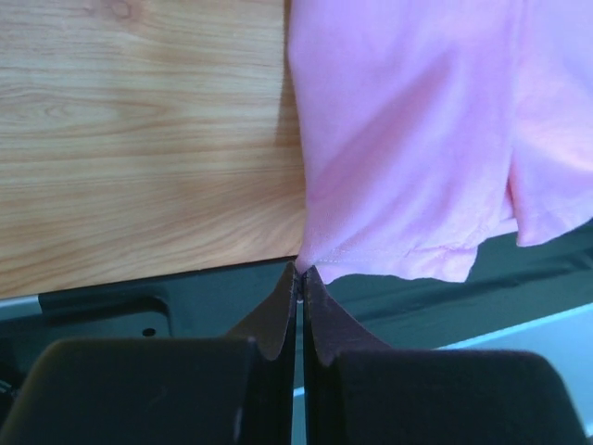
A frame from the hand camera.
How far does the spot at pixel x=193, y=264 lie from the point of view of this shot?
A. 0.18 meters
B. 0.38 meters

A. 0.18 meters

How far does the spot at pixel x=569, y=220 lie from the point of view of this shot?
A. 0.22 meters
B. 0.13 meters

A. 0.22 meters

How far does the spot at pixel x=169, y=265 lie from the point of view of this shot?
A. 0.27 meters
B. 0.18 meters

B. 0.18 meters

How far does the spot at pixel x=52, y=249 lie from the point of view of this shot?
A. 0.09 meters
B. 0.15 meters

B. 0.15 meters

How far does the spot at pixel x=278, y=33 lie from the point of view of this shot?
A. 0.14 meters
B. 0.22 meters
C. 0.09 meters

A. 0.14 meters

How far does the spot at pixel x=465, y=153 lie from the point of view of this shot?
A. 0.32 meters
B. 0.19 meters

B. 0.19 meters

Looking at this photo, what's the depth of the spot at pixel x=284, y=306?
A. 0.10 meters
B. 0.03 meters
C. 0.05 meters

A. 0.10 meters

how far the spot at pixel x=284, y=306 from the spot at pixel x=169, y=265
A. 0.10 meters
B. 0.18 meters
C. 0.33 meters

A. 0.10 meters

